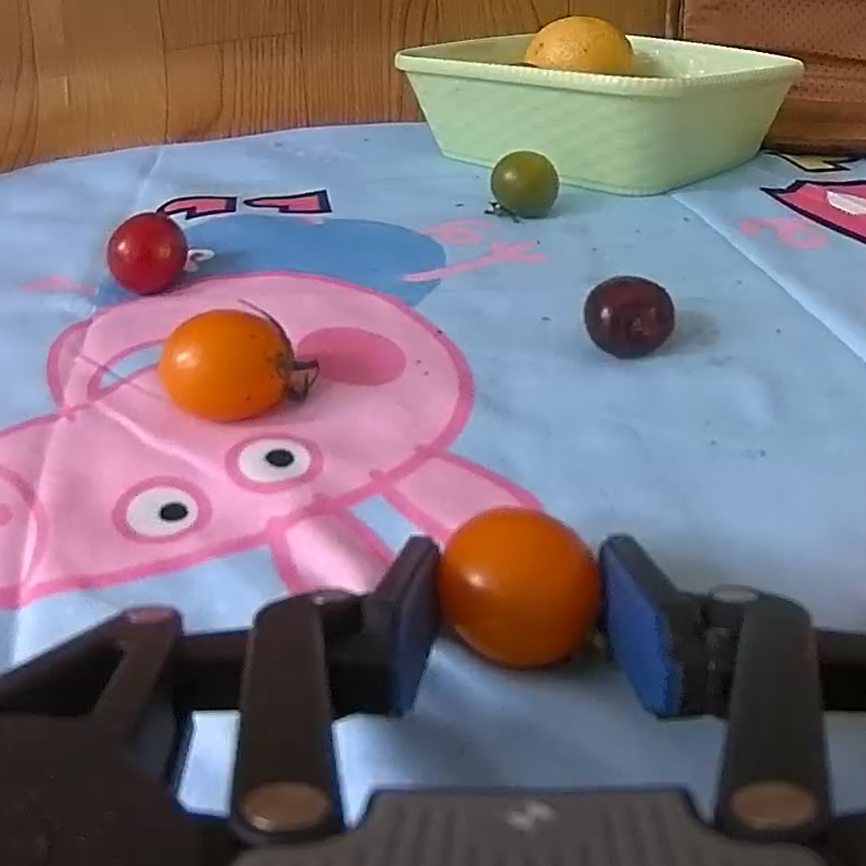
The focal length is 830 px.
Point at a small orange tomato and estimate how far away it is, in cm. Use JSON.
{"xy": [518, 583], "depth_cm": 13.9}
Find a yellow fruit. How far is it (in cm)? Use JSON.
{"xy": [579, 42], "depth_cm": 43.3}
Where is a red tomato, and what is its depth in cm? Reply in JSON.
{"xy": [149, 248], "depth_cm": 26.2}
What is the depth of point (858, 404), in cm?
22.5
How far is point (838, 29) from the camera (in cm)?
55.0
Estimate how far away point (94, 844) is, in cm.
4.9
